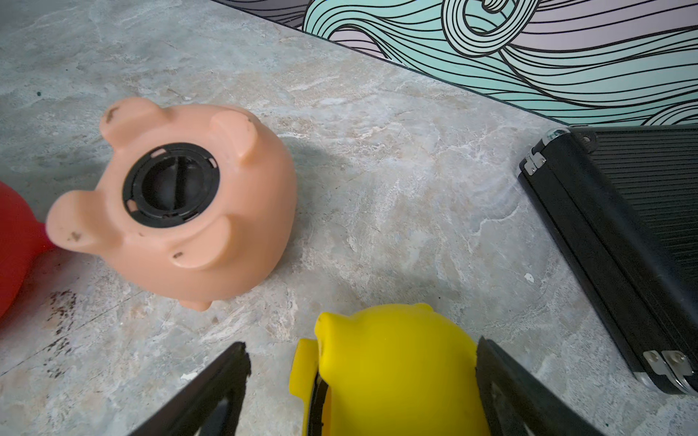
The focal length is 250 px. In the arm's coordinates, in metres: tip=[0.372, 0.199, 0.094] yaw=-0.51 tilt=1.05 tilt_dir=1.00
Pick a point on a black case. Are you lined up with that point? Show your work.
Black case: at (622, 233)
Going straight down, the gripper lands at: (356, 355)
Gap right in the image ≈ 0.215 m
Gap up in the image ≈ 0.087 m
Image right, in the arm's axes = (cos(yaw), sin(yaw)) = (cos(-0.51), sin(-0.51)) = (0.873, -0.488)
Image up, in the arm's axes = (-sin(yaw), cos(yaw)) = (0.488, 0.873)
Move = gap right × image right + gap up × image up = 0.215 × (0.873, -0.488) + 0.087 × (0.488, 0.873) = (0.230, -0.029) m
New position = tip + move = (0.372, 0.199) + (0.230, -0.029) = (0.602, 0.170) m
Distance to move = √(0.230² + (-0.029)²) = 0.232 m
Lined up (within 0.02 m)? 0.232 ≥ 0.02, so no
